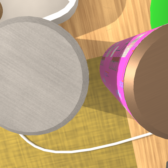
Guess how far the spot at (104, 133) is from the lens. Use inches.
8.9 in
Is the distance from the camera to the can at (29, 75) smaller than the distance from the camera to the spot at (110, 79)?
Yes
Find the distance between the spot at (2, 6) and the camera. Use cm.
19.5 cm
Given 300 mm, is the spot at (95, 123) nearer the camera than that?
Yes
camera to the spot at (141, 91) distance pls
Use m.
0.094 m
